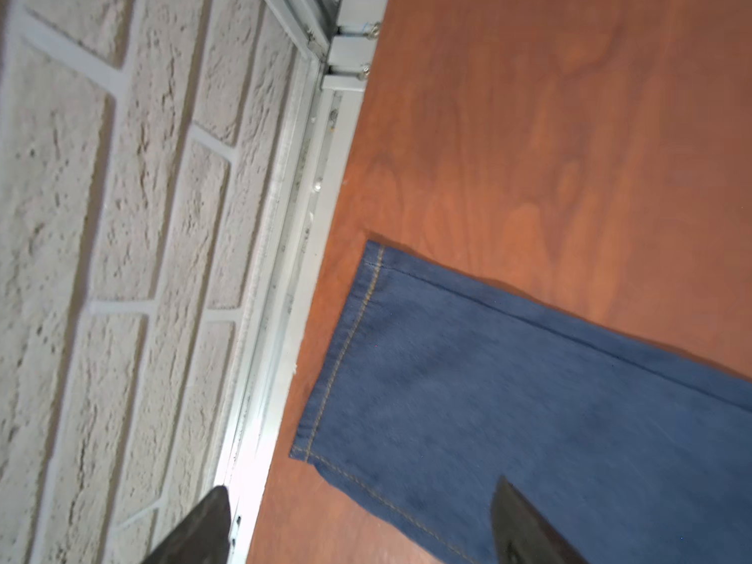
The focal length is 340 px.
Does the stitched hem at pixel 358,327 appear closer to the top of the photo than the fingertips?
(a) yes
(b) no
a
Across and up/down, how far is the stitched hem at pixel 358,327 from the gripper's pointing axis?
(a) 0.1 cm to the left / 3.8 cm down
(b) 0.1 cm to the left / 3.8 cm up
a
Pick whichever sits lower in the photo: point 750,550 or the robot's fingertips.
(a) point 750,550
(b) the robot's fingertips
a
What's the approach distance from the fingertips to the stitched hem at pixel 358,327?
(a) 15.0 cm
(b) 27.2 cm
a
